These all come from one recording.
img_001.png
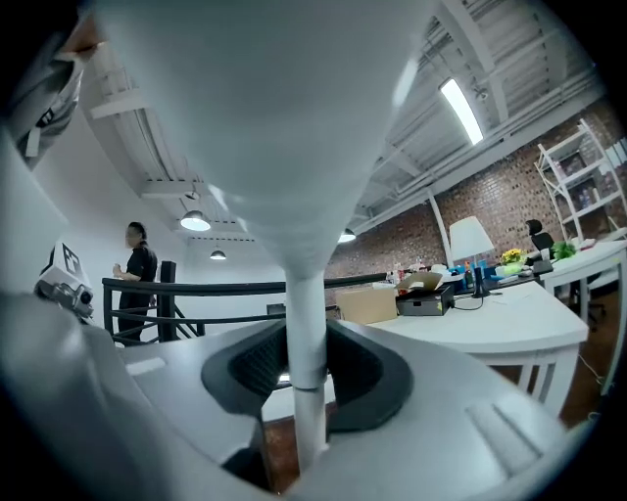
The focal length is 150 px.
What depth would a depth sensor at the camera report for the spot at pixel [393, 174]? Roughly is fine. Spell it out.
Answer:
two hundred seventy-five centimetres
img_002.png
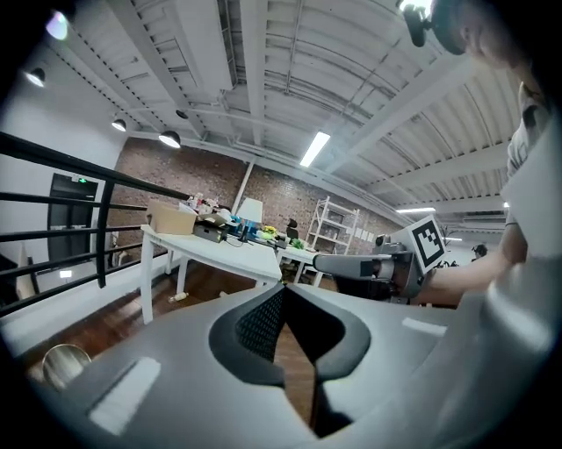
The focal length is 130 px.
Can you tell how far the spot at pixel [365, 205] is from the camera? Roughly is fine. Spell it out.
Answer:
three hundred ninety-five centimetres
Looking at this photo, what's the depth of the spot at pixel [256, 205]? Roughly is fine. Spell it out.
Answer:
one hundred seven centimetres
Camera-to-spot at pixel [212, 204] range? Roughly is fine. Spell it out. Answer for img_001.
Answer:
three hundred thirty-one centimetres
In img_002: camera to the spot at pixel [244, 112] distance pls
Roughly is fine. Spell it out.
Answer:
two hundred thirty-six centimetres
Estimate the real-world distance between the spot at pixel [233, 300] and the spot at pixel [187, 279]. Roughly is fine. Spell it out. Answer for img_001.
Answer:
one hundred ninety centimetres
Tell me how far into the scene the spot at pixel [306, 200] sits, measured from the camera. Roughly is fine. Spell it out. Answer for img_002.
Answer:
three hundred seventy-four centimetres
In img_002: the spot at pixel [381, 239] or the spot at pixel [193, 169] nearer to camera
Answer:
the spot at pixel [381, 239]
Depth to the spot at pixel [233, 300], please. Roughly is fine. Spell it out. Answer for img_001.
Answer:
four hundred ninety-six centimetres
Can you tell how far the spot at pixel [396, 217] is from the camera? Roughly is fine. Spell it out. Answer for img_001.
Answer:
three hundred thirty-nine centimetres
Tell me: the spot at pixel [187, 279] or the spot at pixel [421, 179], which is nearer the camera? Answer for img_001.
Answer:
the spot at pixel [421, 179]
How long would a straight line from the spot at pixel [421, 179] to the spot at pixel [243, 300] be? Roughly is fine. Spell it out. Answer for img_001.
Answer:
six hundred forty-three centimetres
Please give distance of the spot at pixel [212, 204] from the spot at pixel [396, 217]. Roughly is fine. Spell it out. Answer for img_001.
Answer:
four hundred sixty-eight centimetres
